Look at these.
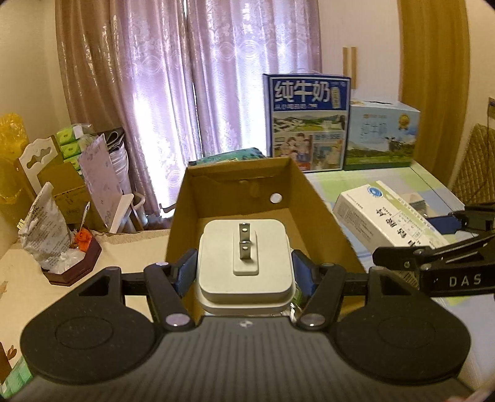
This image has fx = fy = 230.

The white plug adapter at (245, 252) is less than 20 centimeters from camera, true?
Yes.
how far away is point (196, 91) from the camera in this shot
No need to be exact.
Around 135 centimeters.
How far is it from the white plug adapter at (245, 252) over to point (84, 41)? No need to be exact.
Around 184 centimeters.
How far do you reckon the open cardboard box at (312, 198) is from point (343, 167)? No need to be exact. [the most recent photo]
Around 36 centimeters.
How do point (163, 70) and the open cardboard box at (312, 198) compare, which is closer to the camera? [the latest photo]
The open cardboard box at (312, 198).
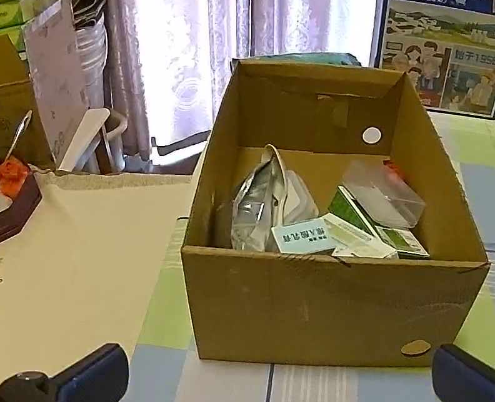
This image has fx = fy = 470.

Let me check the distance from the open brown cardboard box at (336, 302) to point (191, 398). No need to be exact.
Around 14 centimeters.
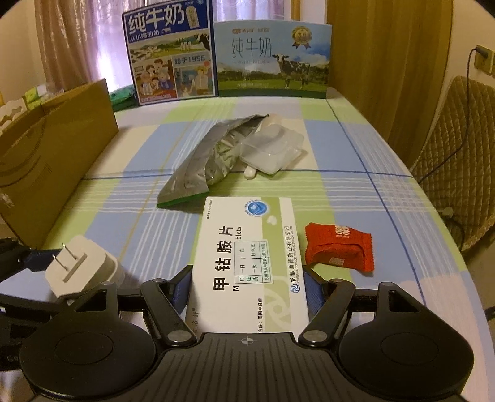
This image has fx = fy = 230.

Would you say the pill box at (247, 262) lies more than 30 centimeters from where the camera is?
No.
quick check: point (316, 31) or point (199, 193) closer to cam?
Point (199, 193).
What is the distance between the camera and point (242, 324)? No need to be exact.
Around 11 centimeters.
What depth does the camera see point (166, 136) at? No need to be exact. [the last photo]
Around 39 centimeters.
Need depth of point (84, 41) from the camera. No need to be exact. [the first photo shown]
Around 103 centimeters.
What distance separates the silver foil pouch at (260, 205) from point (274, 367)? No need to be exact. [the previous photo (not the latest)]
Around 16 centimeters.
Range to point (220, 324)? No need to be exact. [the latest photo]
Around 11 centimeters.
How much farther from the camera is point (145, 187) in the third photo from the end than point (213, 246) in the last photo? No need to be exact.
146 centimeters.
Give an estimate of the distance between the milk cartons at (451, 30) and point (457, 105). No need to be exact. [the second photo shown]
Around 14 centimeters.
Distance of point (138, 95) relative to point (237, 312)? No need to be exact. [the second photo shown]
Around 157 centimeters.
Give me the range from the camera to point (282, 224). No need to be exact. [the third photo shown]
Around 15 centimeters.
